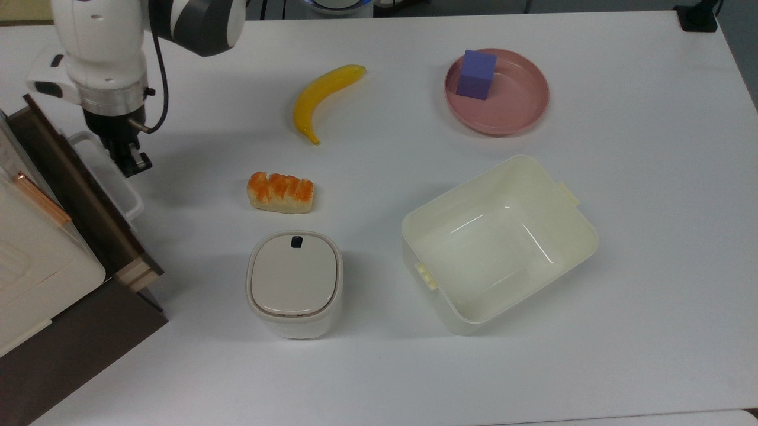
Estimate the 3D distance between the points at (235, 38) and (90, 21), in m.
0.165
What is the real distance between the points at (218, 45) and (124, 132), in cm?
17.7
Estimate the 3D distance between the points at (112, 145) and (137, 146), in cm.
3.2
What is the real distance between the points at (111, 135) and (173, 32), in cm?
16.5
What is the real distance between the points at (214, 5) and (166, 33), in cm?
7.5
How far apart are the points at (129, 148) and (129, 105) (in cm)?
8.7
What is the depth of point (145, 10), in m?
0.603
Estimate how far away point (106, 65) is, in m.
0.579
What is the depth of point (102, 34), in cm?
54.3
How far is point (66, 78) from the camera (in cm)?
60.9
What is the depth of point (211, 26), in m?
0.607
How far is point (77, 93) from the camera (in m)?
0.616
